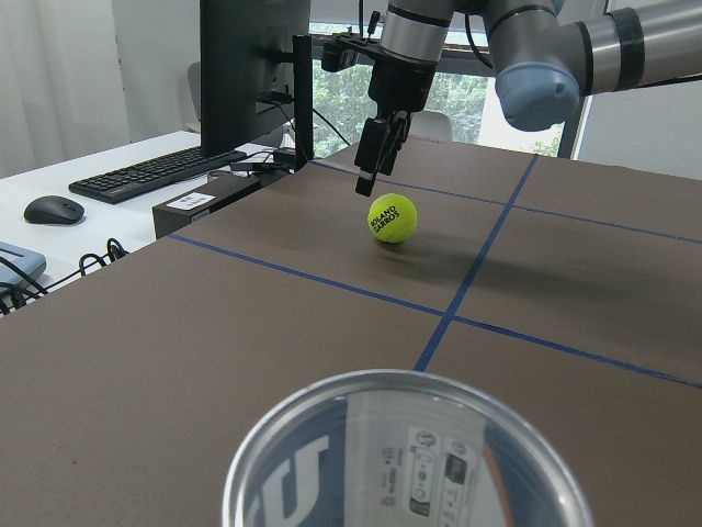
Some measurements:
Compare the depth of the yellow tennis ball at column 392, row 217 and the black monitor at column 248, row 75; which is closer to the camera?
The yellow tennis ball.
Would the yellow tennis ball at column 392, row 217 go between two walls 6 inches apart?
Yep.
